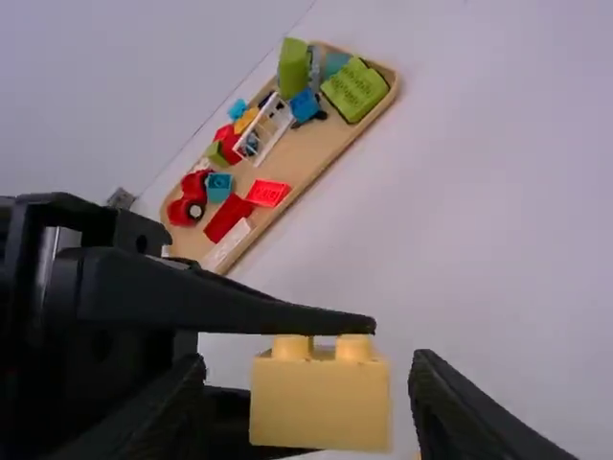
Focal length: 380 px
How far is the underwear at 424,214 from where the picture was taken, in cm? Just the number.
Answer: underwear not visible
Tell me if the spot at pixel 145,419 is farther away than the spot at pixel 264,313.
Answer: no
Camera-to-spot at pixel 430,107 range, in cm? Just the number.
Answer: 37.4
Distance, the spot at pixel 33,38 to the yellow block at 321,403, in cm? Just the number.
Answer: 73.9
